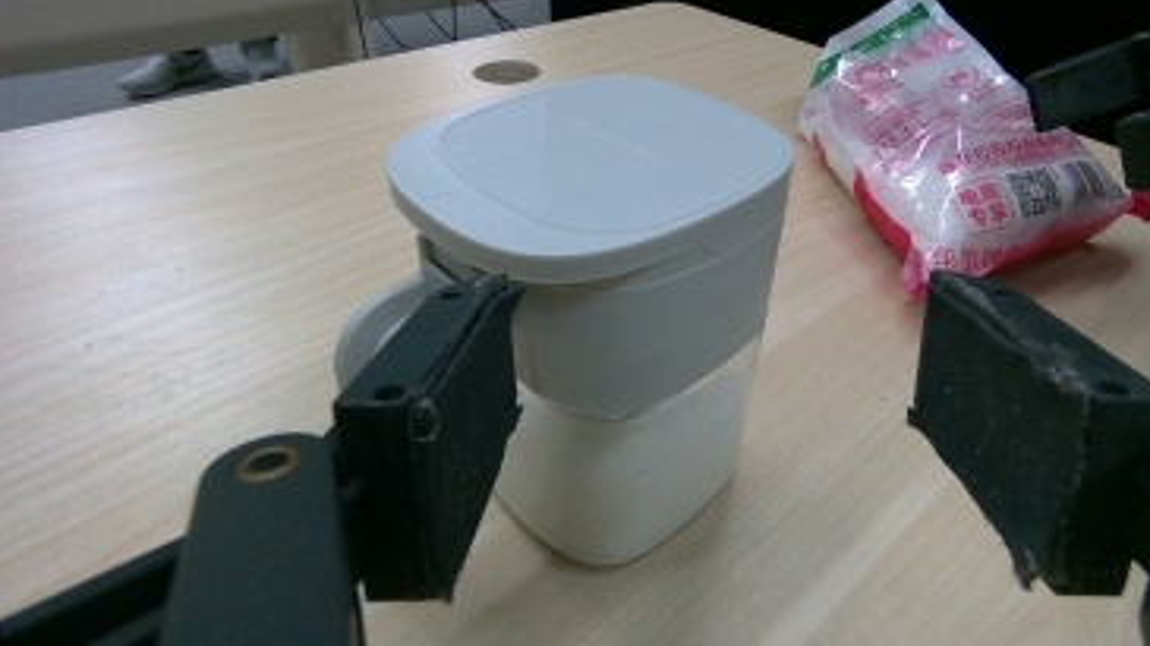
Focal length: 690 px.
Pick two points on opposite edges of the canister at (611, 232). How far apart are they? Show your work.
Physical span ≈ 12.8 cm
Edges: (560, 82), (706, 505)
Apparent span = √((706 - 560)² + (505 - 82)²) = 447 px
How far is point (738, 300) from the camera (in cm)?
16.0
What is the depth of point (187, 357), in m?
0.252
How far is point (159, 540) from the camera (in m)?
0.194
